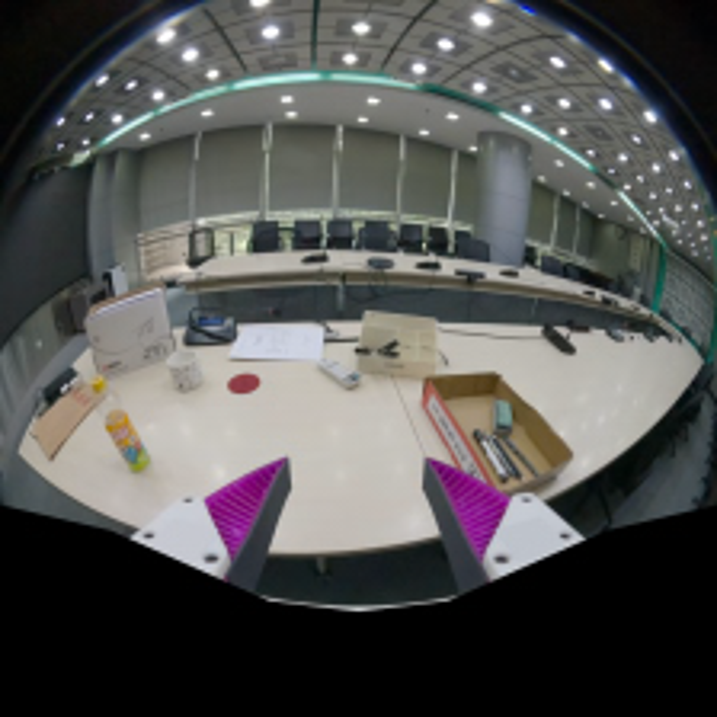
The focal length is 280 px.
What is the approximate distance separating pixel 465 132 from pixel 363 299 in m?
4.27

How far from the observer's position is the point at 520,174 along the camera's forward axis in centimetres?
318.2

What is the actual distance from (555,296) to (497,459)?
8.579 ft

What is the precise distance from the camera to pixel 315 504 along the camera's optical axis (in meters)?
0.42

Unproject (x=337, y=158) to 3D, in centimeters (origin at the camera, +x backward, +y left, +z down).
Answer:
(-439.9, 40.9, -386.0)

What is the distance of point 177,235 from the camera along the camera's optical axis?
13.349ft

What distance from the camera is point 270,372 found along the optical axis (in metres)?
0.75

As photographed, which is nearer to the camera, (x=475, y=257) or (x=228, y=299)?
(x=228, y=299)

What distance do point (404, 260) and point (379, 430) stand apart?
2153 mm

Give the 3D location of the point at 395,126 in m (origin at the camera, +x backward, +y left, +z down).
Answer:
(-3.878, -0.691, -4.384)

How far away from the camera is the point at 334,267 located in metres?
2.01

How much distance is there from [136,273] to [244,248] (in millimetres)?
2306

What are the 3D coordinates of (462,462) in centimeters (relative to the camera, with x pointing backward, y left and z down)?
(-48.2, -19.8, 20.0)

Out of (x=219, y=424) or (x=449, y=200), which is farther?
(x=449, y=200)

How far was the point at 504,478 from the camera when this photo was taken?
45.2 centimetres

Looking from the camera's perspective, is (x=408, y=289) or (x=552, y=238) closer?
(x=408, y=289)

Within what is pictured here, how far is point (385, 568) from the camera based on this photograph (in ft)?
3.22

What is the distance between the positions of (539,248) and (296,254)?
7494mm

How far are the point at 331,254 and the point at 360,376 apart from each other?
6.972 ft

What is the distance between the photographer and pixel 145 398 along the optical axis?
1.959ft

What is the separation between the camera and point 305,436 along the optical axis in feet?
1.82

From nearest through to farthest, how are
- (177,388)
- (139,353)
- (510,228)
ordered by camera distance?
(177,388), (139,353), (510,228)

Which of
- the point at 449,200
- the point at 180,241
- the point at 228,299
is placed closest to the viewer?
the point at 228,299
